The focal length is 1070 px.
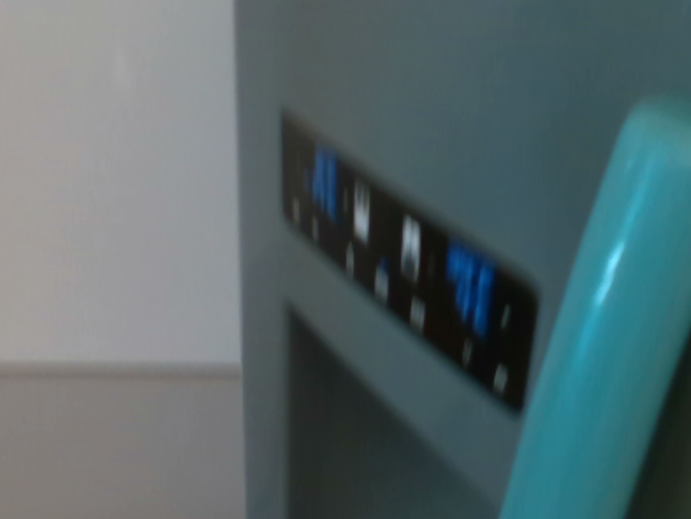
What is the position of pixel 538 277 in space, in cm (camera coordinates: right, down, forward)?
(3.6, 0.3, 20.1)

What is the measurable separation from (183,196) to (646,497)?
1.288 feet

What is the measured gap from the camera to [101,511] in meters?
0.622

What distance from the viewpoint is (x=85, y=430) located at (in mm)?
595

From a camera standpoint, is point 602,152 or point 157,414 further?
point 157,414

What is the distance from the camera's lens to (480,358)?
0.727 feet

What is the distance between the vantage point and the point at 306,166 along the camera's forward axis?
0.888 feet

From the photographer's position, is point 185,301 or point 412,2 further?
point 185,301

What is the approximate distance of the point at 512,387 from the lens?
8.42 inches

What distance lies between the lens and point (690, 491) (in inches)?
6.95

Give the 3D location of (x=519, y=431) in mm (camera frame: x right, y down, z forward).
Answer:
(35, 35, 215)

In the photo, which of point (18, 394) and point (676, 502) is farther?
point (18, 394)

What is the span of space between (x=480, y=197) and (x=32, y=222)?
380 millimetres

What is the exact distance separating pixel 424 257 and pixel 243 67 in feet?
0.292

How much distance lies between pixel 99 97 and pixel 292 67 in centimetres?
27.3

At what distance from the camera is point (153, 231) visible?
0.553 metres

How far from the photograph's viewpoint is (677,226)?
0.518 feet

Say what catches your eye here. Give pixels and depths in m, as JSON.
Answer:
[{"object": "white wall", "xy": [0, 97], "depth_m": 0.513}, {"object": "black control panel", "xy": [410, 259], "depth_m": 0.238}, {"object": "teal curved handle", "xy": [598, 431], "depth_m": 0.169}, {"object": "grey-green fridge door", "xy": [484, 27], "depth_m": 0.200}]
